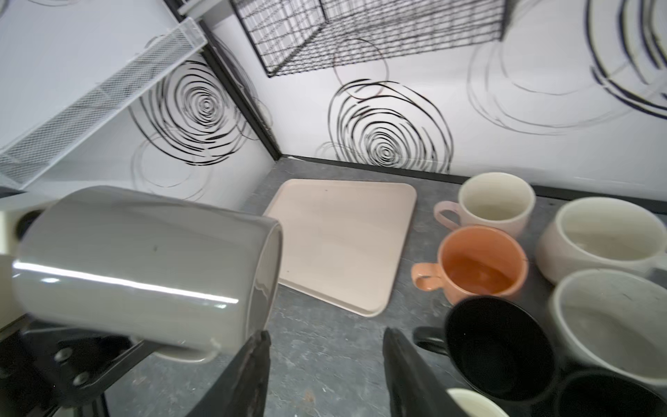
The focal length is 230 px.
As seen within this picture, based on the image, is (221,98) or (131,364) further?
(221,98)

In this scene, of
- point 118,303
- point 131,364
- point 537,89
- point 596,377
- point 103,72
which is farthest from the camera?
point 103,72

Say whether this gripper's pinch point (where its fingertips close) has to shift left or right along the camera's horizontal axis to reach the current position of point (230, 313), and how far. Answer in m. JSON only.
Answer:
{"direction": "left", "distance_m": 0.049}

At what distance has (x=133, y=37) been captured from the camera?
20.77 inches

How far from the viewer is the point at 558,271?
284mm

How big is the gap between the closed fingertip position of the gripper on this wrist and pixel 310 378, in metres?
0.336

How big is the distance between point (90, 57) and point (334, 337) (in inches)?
28.13

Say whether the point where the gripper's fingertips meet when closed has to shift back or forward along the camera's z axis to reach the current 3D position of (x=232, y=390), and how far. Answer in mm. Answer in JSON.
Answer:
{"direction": "back", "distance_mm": 33}

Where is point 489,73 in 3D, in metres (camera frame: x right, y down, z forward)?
(0.244, -0.186, 0.347)

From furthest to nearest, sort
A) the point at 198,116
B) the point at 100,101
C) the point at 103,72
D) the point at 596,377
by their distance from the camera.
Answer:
1. the point at 198,116
2. the point at 103,72
3. the point at 100,101
4. the point at 596,377

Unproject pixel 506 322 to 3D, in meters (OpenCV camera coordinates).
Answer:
(0.199, 0.119, 0.257)

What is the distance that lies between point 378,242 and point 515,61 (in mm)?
327

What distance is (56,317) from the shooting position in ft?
0.426

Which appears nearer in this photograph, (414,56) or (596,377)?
(596,377)

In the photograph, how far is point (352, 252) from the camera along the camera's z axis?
46.5 cm

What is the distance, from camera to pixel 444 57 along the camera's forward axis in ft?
1.201

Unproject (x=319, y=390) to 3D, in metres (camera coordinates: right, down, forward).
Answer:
(-0.010, 0.258, 0.349)

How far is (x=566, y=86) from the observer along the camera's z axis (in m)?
0.309

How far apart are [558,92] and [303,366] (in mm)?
529

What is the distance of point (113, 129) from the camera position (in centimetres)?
53.3

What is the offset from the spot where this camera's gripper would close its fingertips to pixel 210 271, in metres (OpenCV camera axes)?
(-0.060, -0.018, 0.030)

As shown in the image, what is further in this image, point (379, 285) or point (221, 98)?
point (221, 98)

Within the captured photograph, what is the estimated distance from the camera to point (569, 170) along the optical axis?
0.373 meters

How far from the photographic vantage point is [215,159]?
71.3 cm

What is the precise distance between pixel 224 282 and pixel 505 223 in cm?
31.6

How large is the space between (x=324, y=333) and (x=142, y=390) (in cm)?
41.0

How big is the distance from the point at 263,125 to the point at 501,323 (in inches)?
30.23
